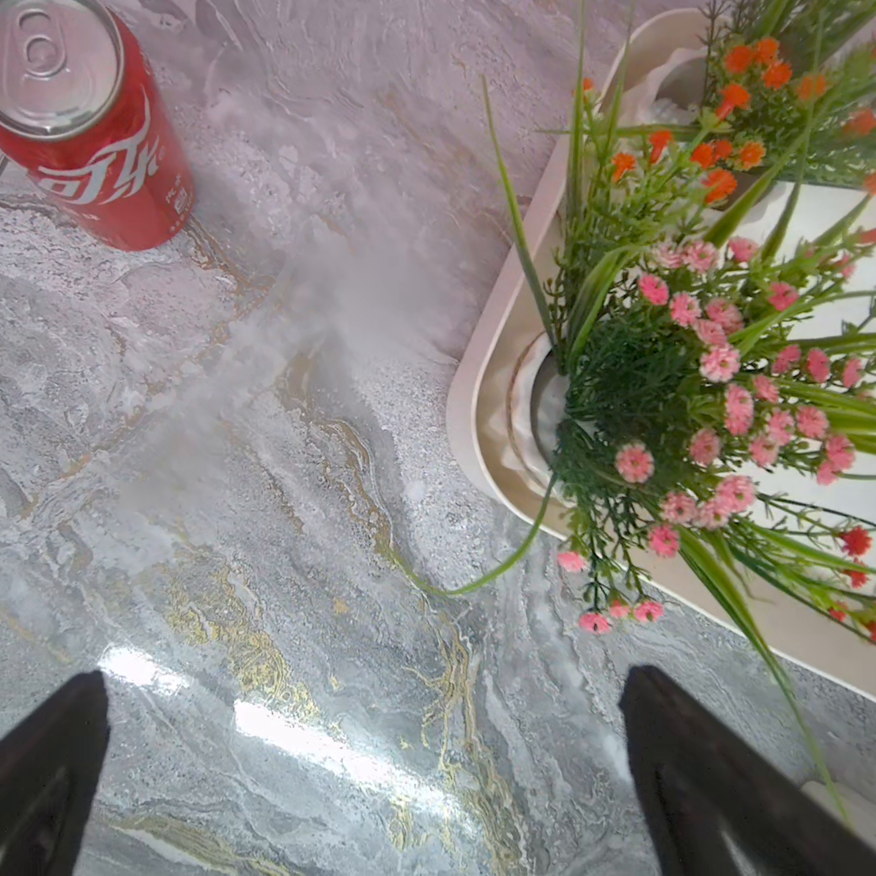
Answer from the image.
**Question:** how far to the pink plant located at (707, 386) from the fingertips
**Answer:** 13.9 centimeters.

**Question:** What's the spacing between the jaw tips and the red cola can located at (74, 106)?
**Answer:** 19.8 centimeters.

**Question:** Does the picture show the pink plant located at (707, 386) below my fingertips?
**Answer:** No.

